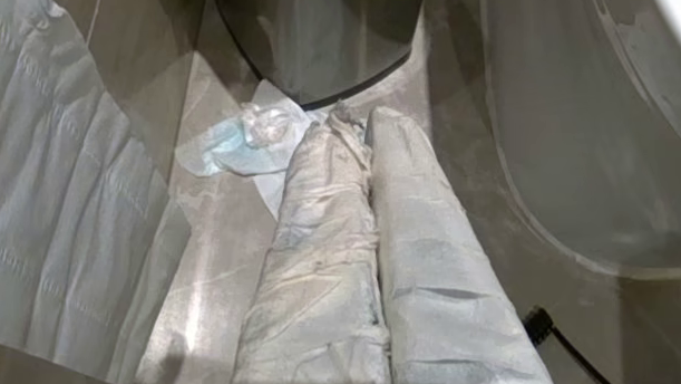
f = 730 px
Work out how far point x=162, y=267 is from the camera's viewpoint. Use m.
Roughly 0.386 m.

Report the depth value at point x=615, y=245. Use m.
Roughly 0.676 m.

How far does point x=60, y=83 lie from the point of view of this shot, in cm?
Roughly 23.6 cm.

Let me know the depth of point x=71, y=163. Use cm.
Roughly 25.3 cm.

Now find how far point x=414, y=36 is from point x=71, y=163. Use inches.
Roughly 23.0 in.

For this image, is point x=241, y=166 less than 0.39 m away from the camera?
No.

